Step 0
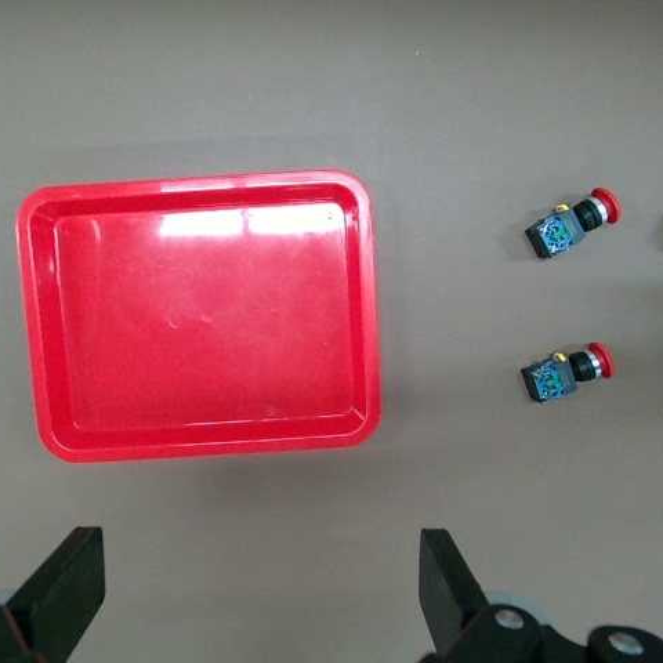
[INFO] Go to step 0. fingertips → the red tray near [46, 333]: 42.6 cm
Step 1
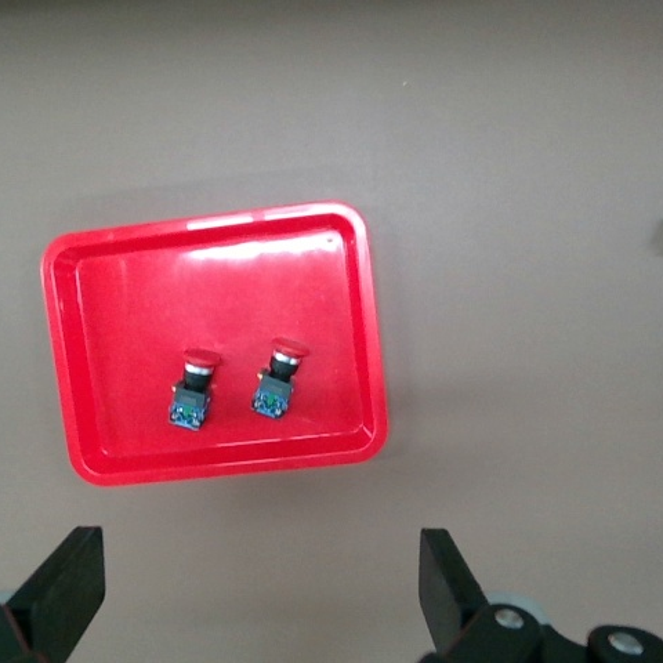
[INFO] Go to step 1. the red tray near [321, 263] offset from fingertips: 3.5 cm right, 10.5 cm up, 40.4 cm forward
